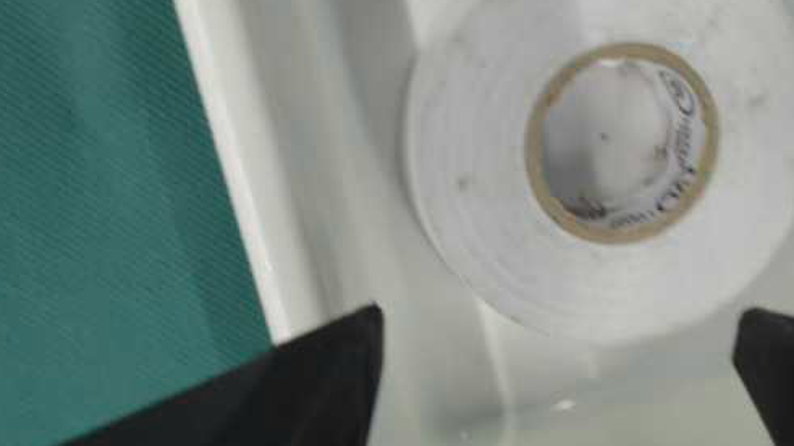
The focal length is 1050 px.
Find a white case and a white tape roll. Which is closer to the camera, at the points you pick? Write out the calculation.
White case: at (225, 97), depth ≈ 15.9 cm
White tape roll: at (476, 162), depth ≈ 18.9 cm
Depths: 15.9 < 18.9
Closer to the camera: white case
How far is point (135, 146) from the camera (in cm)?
19.8
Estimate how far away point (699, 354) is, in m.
0.227
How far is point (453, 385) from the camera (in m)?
0.219
